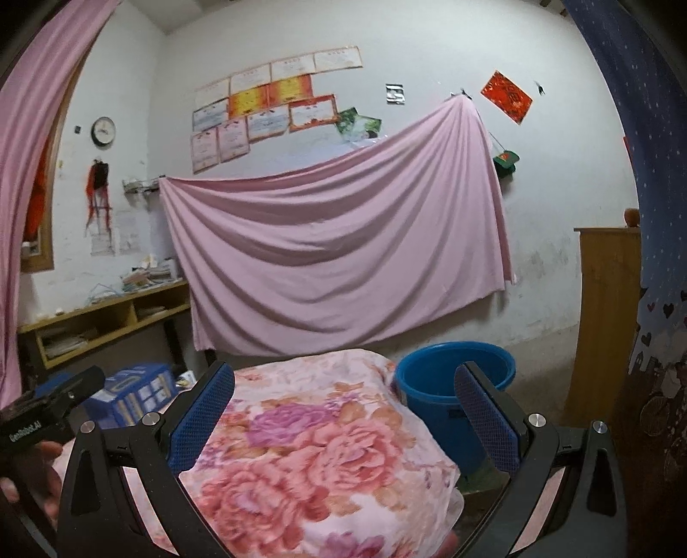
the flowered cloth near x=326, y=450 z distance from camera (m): 0.27
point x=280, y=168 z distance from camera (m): 1.31
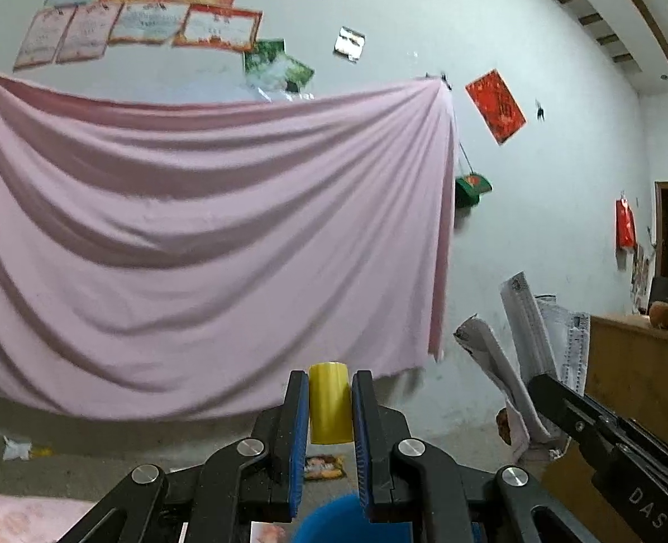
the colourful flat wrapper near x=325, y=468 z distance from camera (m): 1.08
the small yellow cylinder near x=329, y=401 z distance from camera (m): 0.11
